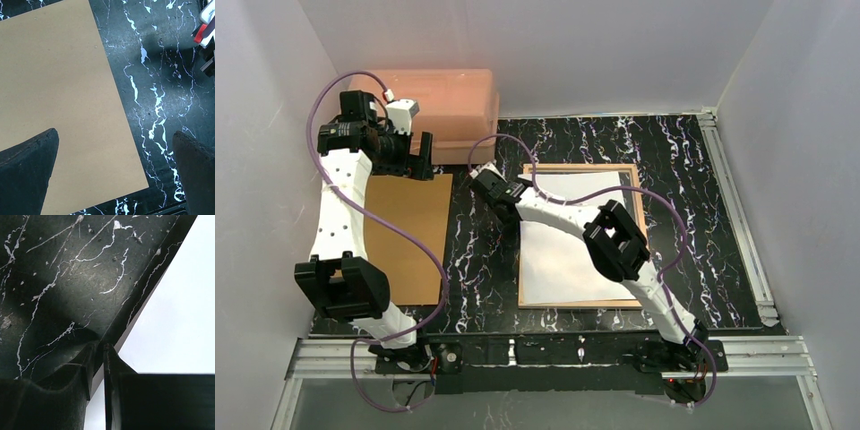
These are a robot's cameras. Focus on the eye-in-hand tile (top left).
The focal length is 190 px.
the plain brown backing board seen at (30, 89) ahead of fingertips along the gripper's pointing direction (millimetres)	176
